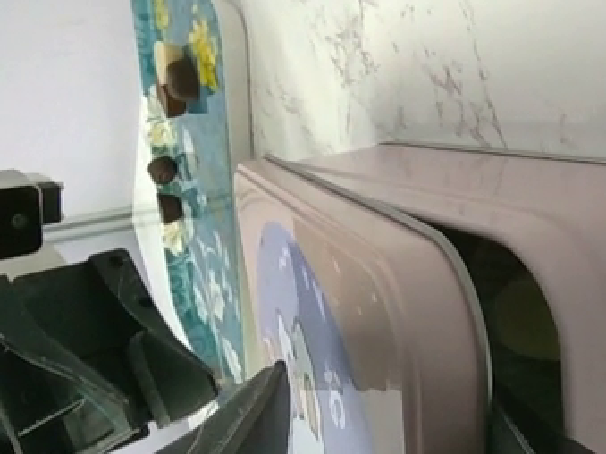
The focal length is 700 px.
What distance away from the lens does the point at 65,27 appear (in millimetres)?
693

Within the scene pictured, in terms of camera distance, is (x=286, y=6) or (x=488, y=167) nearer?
(x=488, y=167)

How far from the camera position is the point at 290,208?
184 millimetres

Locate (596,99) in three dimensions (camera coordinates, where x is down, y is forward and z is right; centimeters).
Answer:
(-3.1, 16.5, 7.1)

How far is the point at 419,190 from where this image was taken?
0.547 feet

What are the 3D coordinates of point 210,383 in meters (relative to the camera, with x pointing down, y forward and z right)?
(0.071, 0.320, -0.042)

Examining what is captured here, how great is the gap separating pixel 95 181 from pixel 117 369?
0.69 metres

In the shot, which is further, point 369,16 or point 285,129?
point 285,129

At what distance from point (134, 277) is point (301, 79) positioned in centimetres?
14.0

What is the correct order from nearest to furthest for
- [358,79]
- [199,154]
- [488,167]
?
[488,167]
[358,79]
[199,154]

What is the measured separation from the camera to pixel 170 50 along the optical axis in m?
0.52

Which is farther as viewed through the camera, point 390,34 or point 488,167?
point 390,34

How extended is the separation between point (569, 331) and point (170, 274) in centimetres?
67.4

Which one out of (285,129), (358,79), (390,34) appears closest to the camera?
(390,34)

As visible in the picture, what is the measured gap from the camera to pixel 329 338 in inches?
6.21

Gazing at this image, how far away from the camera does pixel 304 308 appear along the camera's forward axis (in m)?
0.18

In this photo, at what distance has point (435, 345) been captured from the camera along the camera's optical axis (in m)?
0.11

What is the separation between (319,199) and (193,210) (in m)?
0.47

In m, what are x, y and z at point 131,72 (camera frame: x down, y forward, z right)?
(-0.163, 0.786, -0.180)

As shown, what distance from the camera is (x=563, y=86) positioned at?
17.5 centimetres

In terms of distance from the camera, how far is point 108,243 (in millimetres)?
1149

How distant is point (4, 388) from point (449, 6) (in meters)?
0.26

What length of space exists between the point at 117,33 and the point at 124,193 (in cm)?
39.6
